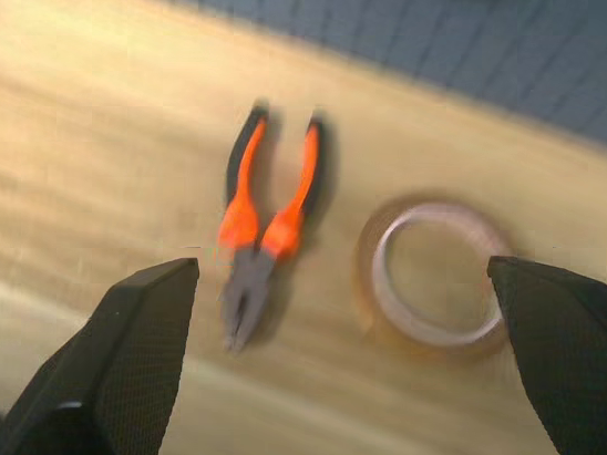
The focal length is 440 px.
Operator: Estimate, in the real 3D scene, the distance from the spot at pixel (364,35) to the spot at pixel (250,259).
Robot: 182 millimeters
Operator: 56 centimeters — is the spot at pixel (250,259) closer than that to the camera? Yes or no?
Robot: yes
